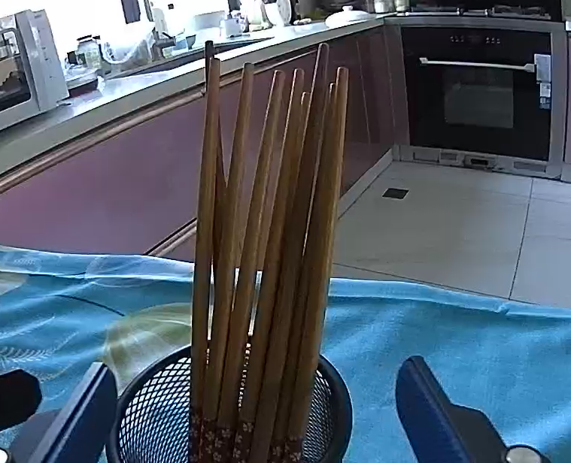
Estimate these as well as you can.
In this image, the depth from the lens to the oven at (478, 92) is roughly two hundred seven centimetres.
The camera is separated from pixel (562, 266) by one hundred forty-eight centimetres.
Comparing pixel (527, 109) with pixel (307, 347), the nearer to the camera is pixel (307, 347).
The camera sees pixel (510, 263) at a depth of one hundred fifty-five centimetres.
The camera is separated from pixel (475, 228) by one hundred seventy-nine centimetres.
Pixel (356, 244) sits one hundred eighty-one centimetres from the camera.
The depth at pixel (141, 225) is one hundred four centimetres.
